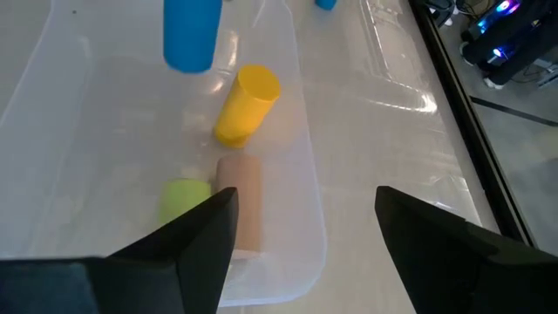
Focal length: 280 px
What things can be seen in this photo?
A clear plastic bin holding colored cylinders, a pale tabletop, and dark gripper fingers are in view.

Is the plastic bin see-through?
Yes, it is.

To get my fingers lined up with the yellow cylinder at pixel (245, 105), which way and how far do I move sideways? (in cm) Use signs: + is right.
-3.1

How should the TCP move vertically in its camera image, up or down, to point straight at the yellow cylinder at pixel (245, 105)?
up

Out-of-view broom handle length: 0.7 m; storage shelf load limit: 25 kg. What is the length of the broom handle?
The broom handle is 0.7 m long.

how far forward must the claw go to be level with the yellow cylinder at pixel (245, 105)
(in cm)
8.4

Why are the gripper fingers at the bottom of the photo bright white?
They aren't white; they're black.

